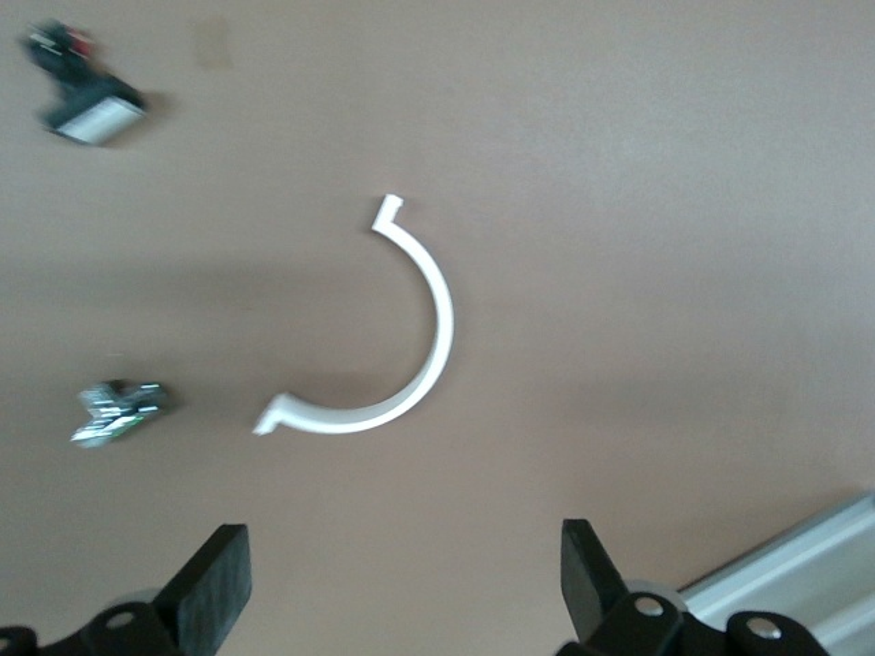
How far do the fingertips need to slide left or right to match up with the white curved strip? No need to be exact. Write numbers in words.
Ten centimetres to the left
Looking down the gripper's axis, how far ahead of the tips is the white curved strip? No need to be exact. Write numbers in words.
Twenty-two centimetres
